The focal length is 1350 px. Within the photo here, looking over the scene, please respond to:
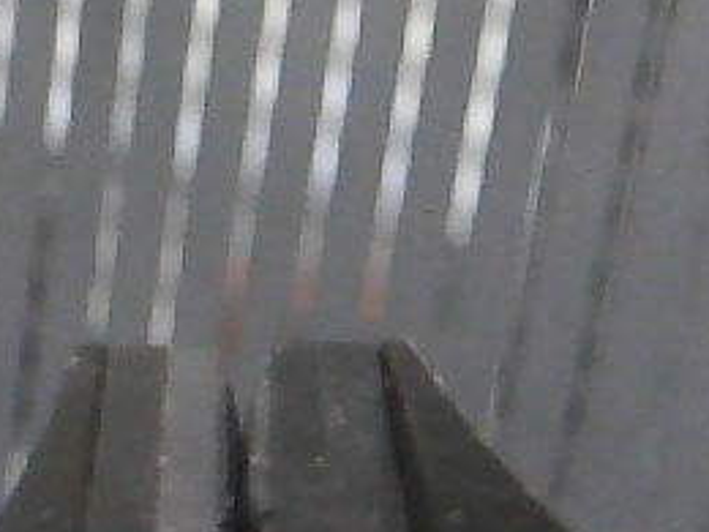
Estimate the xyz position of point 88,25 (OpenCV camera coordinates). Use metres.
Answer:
(-0.059, -0.053, 0.290)

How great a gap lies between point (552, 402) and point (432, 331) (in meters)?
0.029

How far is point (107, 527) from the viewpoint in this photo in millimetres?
89

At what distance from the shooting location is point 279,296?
30.3 centimetres

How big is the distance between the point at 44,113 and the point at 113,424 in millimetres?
210

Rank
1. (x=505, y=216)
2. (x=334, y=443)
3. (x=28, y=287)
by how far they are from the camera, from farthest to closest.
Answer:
1. (x=28, y=287)
2. (x=505, y=216)
3. (x=334, y=443)

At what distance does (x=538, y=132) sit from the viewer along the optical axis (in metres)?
0.283

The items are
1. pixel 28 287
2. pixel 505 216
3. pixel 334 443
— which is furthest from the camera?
pixel 28 287

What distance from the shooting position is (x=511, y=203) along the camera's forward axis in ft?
0.946

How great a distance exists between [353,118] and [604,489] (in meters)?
0.097

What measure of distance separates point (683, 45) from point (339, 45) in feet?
0.227

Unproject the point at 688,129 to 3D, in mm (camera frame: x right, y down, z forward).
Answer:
(67, -28, 280)

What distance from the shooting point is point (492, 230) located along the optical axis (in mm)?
291

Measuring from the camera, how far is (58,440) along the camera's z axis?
3.94 inches

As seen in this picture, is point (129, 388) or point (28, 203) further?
point (28, 203)

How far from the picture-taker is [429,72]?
0.282 metres

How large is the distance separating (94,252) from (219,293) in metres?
0.031

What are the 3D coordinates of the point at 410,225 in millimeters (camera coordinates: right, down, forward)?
(12, -9, 293)

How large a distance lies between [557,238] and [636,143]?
26mm

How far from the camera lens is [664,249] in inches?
11.35

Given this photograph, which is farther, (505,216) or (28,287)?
(28,287)

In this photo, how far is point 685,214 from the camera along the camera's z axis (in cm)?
28.5

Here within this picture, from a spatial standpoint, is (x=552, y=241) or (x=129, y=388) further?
(x=552, y=241)
